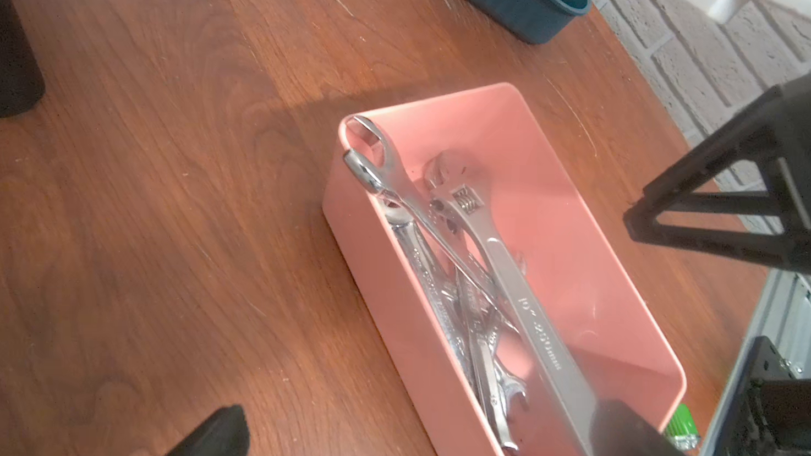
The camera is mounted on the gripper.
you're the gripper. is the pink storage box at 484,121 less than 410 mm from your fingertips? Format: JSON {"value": true}
